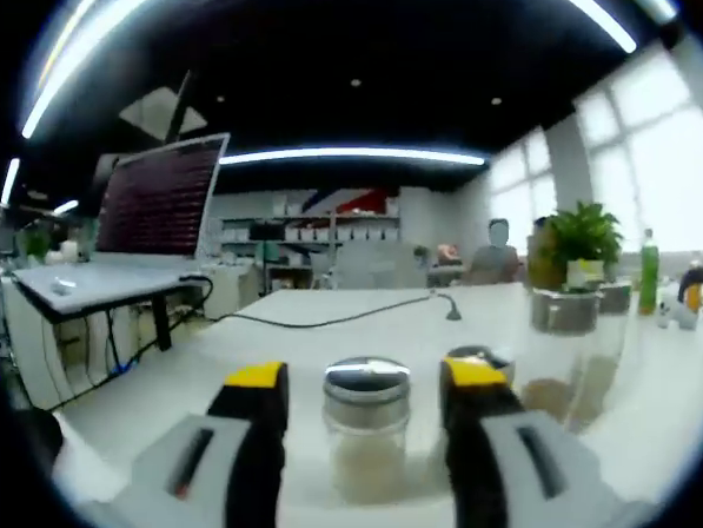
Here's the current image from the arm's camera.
The jar located at (x=367, y=430) appears at a camera distance of 0.3 ft.
The estimated distance from the jar located at (x=367, y=430) to the white counter located at (x=335, y=330) is 1.3 ft.
The camera's distance to the screen located at (x=160, y=198) comes out to 1.1 ft.
